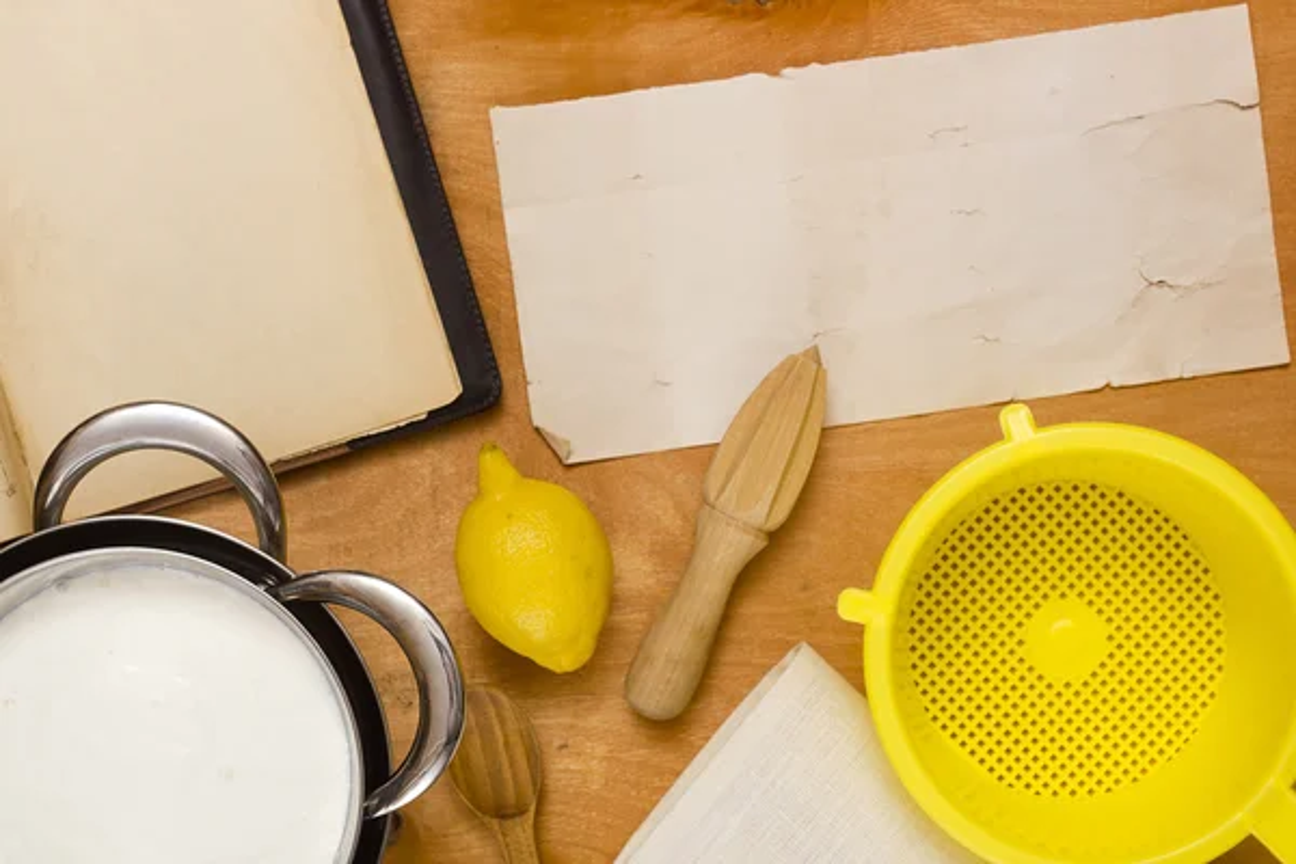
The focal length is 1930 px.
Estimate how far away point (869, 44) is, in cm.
82.9
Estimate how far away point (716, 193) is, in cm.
83.0
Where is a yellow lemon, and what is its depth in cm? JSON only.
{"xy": [534, 564], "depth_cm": 77.2}
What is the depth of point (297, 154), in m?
0.818
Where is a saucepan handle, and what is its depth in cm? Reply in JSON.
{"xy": [163, 437], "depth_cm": 68.7}
